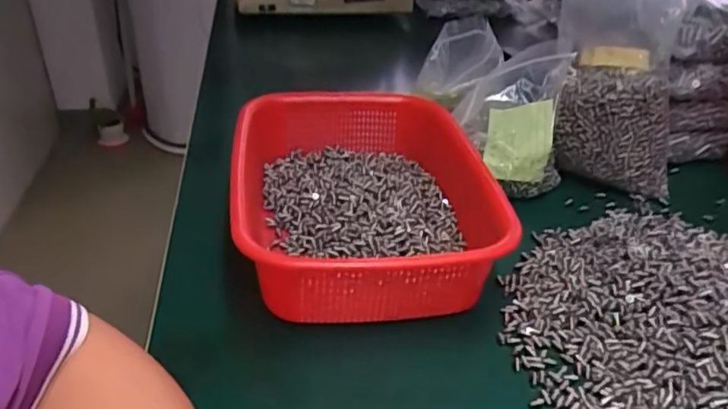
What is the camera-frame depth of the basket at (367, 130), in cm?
50.6
